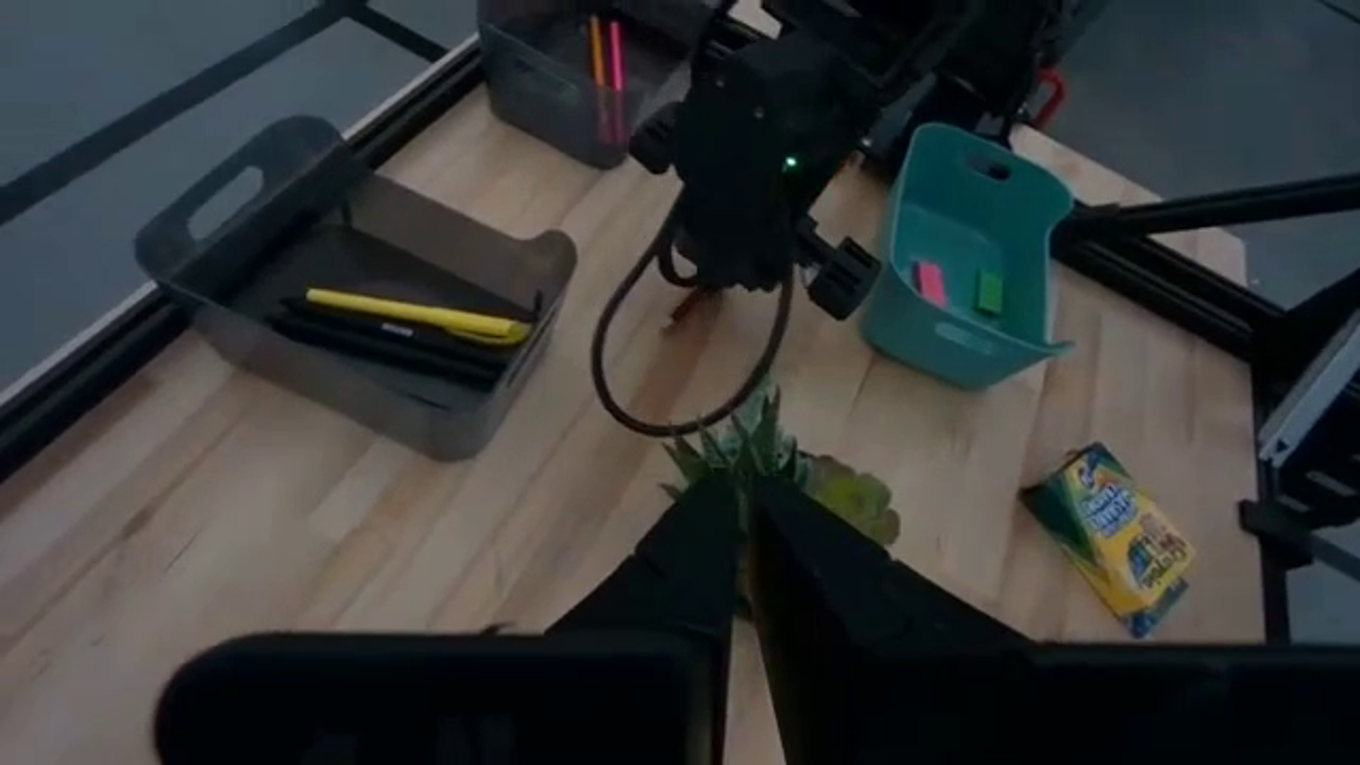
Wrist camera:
1. dist the grey bin at (336, 230) to the yellow pen at (489, 330)?
approx 13.3 cm
2. longest dimension the yellow-and-green crayon box at (1131, 553)
It measures roughly 11.2 cm.
